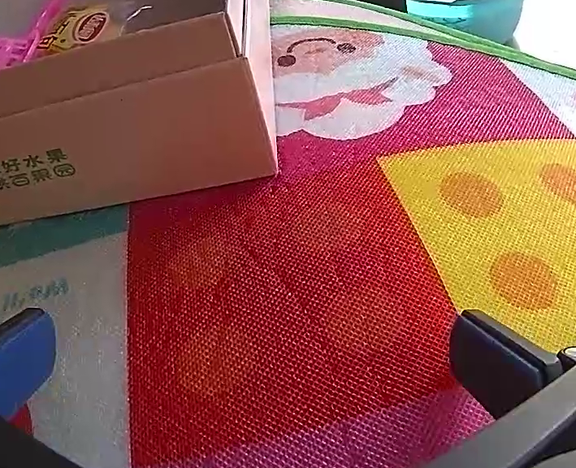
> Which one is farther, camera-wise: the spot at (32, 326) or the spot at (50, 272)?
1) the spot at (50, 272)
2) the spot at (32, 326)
1
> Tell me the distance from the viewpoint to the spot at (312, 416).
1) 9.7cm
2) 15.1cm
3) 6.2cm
2
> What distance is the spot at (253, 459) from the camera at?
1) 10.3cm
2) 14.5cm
2
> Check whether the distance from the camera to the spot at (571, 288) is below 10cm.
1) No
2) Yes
1
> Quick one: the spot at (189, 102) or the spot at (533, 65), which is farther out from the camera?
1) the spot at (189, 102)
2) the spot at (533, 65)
2
